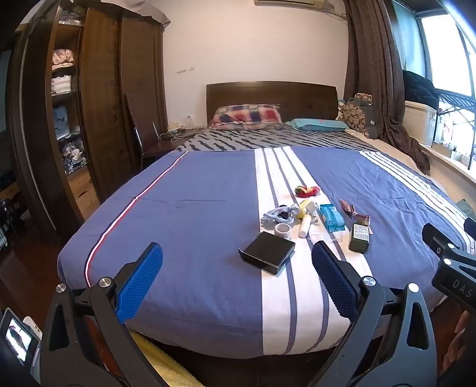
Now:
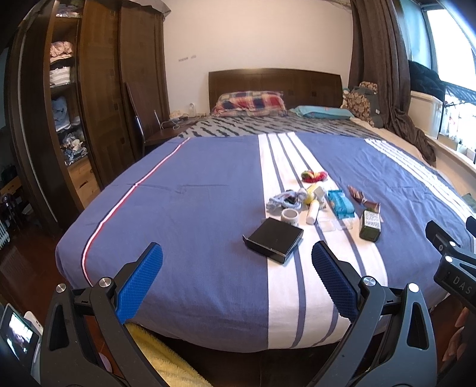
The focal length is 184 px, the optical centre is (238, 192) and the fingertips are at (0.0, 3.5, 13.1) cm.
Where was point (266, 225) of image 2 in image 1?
[260, 239]
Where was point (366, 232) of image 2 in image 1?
[355, 244]
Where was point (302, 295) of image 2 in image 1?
[293, 303]
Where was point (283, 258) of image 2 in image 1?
[276, 269]
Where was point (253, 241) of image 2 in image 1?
[248, 254]
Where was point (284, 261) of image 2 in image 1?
[276, 272]
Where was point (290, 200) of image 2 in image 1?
[283, 215]
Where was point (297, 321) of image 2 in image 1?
[290, 327]
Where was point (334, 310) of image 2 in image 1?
[324, 317]
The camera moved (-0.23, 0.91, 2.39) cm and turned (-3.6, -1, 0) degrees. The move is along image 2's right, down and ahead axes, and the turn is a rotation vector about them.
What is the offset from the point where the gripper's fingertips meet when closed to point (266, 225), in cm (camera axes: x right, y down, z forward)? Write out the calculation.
In image 1: (260, 239)
Lens distortion: small
Corrected for the turn = (260, 239) rotated by (3.6, 1, 0) degrees = (263, 227)
Parallax in x = 263 - 266 = -3 px, too small to triangulate
Estimated depth ≈ 31.4 cm
Right of the camera ≈ 4.8 cm
Down from the camera ≈ 5.9 cm
From the fingertips = (right, down, depth) - fingertips = (4.8, 5.9, 31.4) - (0.0, 3.5, 13.1) = (4.8, 2.4, 18.3) cm
Between the fingers? no
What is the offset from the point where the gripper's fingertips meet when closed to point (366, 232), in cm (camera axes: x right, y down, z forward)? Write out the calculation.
In image 1: (355, 244)
Lens distortion: too large to triangulate
Estimated depth ≈ 26.5 cm
Right of the camera ≈ 23.0 cm
Down from the camera ≈ 7.3 cm
From the fingertips = (right, down, depth) - fingertips = (23.0, 7.3, 26.5) - (0.0, 3.5, 13.1) = (23.0, 3.8, 13.4) cm
Between the fingers? no
